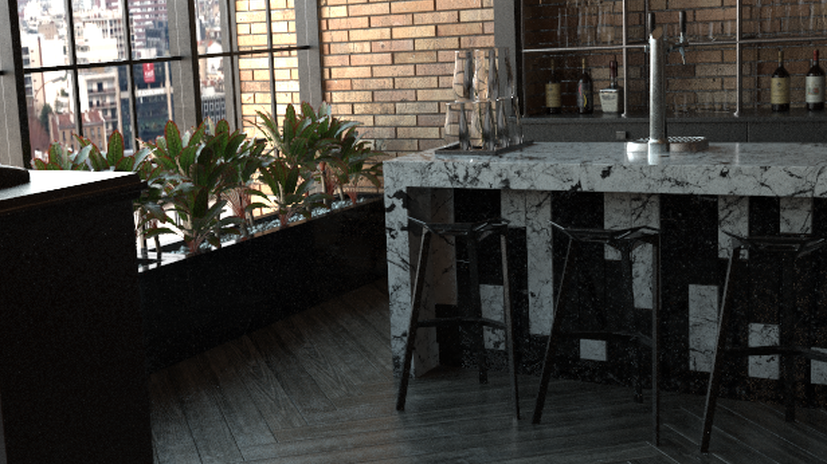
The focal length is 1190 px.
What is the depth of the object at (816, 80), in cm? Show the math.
Opposite edges: (815, 49), (815, 112)
Real span ≈ 30.8 cm
Apparent span = 112 − 49 = 63 px
Distance = focal length × real span ÷ apparent span = 1190 × 30.8 ÷ 63 = 581.8 cm
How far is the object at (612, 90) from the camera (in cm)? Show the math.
Opposite edges: (612, 59), (612, 115)
Real span ≈ 29.9 cm
Apparent span = 115 − 59 = 56 px
Distance = focal length × real span ÷ apparent span = 1190 × 29.9 ÷ 56 = 635.4 cm
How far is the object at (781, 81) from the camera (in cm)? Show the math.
Opposite edges: (780, 50), (780, 112)
Real span ≈ 31.2 cm
Apparent span = 112 − 50 = 62 px
Distance = focal length × real span ÷ apparent span = 1190 × 31.2 ÷ 62 = 598.8 cm
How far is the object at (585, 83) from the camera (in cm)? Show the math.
Opposite edges: (584, 58), (585, 114)
Real span ≈ 30.4 cm
Apparent span = √((585 − 584)² + (114 − 58)²) = 56 px
Distance = focal length × real span ÷ apparent span = 1190 × 30.4 ÷ 56 = 646.0 cm
